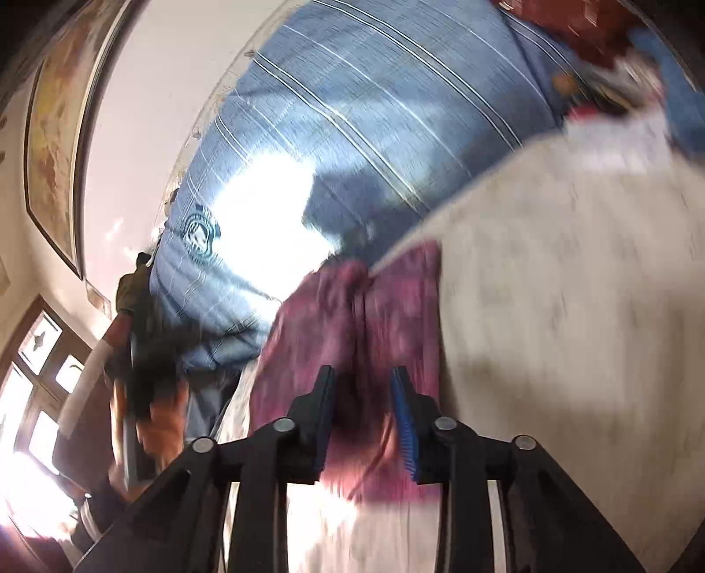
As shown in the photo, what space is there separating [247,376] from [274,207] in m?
0.386

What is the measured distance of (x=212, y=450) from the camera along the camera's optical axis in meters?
0.062

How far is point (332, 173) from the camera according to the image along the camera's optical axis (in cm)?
34.9

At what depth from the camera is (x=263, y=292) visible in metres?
0.508

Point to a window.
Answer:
[40,366]

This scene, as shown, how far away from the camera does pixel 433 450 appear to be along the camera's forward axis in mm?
73

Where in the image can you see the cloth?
(335, 318)

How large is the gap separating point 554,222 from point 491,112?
185 millimetres

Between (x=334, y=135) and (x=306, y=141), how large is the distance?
45 millimetres

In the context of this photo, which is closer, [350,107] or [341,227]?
[350,107]

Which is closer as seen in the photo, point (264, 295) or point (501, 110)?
point (501, 110)

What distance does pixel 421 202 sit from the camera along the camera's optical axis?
1.072ft

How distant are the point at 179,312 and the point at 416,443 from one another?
813mm

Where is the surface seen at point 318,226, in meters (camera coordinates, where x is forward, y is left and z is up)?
(0.400, 0.059, 0.113)

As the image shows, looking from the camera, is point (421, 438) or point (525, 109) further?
point (525, 109)

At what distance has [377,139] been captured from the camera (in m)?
0.304

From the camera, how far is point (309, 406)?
0.310 feet

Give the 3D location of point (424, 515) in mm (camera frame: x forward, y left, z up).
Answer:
(116, -39, -124)

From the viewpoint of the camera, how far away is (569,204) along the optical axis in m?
0.151
